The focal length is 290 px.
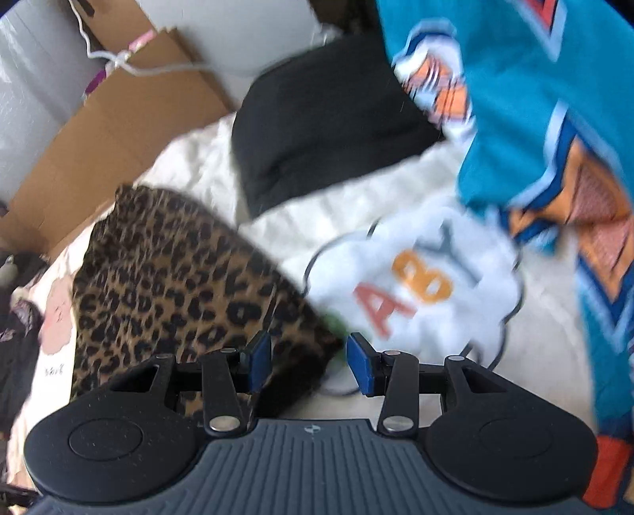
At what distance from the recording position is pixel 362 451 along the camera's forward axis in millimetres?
49

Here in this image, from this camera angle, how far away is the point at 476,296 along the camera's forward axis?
17.5 centimetres

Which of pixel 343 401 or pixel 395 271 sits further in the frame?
pixel 395 271

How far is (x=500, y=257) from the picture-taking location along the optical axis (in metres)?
0.177

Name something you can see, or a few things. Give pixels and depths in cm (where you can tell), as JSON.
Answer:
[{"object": "black cloth", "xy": [317, 131], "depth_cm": 25.5}, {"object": "leopard-print garment", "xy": [167, 277], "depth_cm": 26.4}, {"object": "cream blanket", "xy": [357, 206], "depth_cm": 24.2}, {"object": "teal patterned cloth", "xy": [555, 99]}]

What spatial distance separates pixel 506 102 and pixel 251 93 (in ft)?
1.142

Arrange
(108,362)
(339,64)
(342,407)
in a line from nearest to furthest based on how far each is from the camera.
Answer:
1. (342,407)
2. (108,362)
3. (339,64)

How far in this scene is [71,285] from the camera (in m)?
0.403

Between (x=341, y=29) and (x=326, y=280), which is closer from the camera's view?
(x=326, y=280)

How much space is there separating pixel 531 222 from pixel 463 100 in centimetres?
12.6

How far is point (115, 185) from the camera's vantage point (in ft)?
1.760

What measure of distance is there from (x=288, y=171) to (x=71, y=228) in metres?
0.748

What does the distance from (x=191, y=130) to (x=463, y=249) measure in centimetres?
50.1

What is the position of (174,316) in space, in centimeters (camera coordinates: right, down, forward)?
(-12.6, 4.2, 24.1)

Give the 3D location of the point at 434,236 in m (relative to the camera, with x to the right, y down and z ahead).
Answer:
(0.085, -0.023, 0.198)

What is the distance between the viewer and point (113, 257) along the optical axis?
326 mm

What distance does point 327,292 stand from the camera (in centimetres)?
21.1

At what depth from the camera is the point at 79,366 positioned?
10.19 inches
